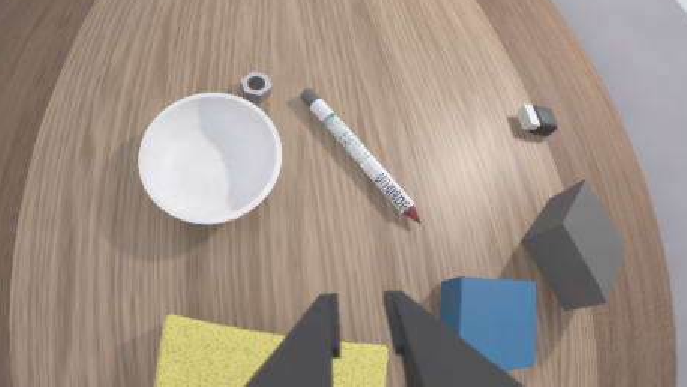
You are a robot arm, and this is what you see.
Between the bowl near (210, 158) and the plug near (536, 120), what's closest to the camera?
the bowl

Can you measure the box near (492, 317) to the bowl near (210, 158)?
19.9 cm

How much distance separates the camera from the pen near (360, 153)?
21.3 cm

